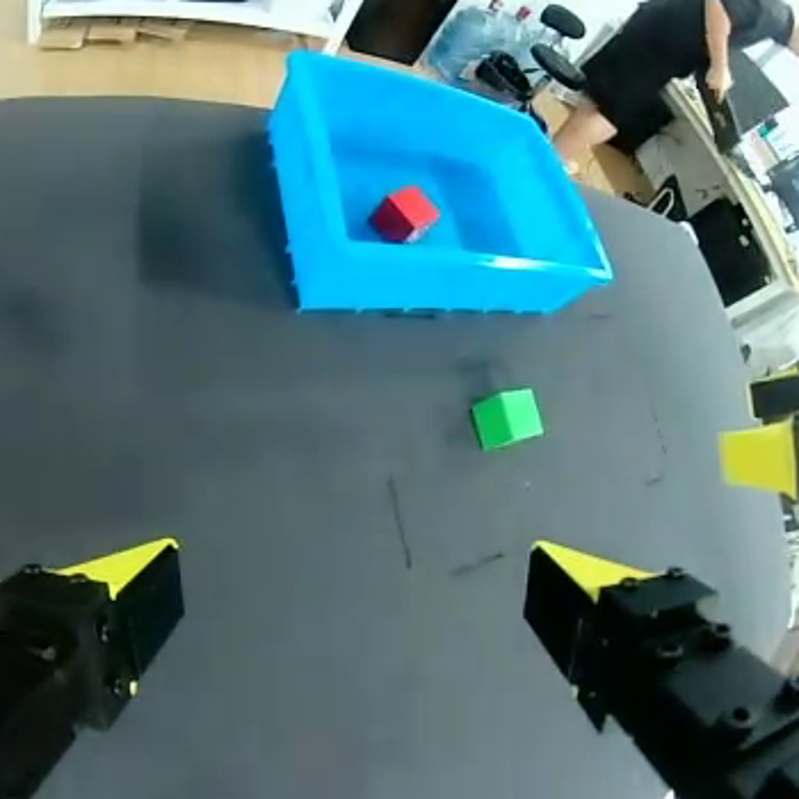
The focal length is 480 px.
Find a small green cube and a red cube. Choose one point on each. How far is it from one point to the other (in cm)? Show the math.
Small green cube: at (505, 418), depth ≈ 27.6 cm
Red cube: at (405, 215), depth ≈ 29.3 cm
Gap across the image ≈ 14.0 cm
Depth gap = 29.3 - 27.6 = 1.7 cm
Total distance = √(gap across the image² + depth gap²) = √(14.0² + 1.7²) = 14.1 cm
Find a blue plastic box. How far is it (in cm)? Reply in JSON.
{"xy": [359, 133], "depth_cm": 33.3}
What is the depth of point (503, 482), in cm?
29.1
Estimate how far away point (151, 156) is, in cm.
27.3
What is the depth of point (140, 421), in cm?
21.7
